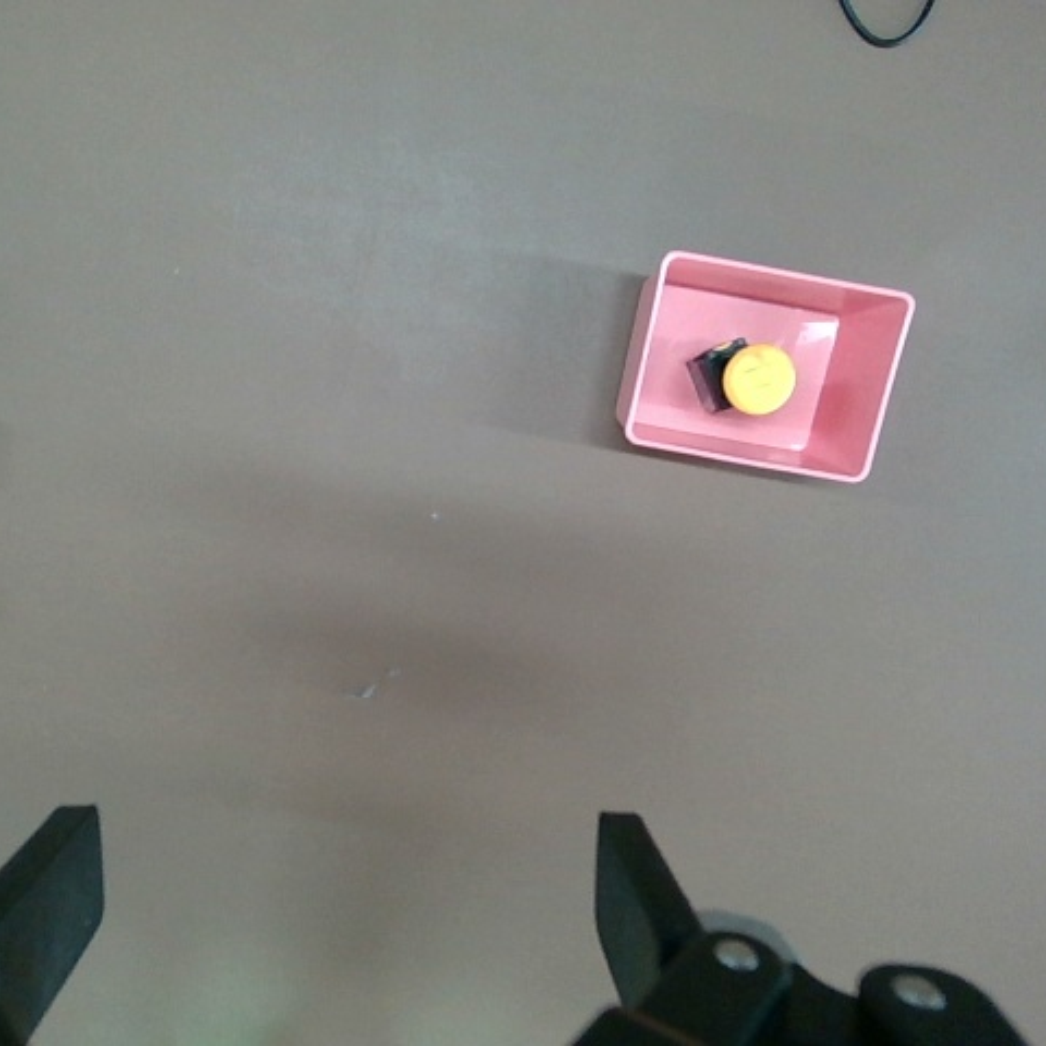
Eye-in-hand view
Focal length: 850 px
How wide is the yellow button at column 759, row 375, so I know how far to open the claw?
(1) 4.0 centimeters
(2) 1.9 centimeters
(1) 4.0 centimeters
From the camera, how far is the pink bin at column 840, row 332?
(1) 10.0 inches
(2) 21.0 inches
(2) 21.0 inches
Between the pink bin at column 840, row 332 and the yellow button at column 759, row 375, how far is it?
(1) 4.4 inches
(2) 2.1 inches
(1) 4.4 inches
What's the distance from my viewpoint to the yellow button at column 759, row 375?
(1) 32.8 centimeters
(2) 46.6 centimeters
(2) 46.6 centimeters
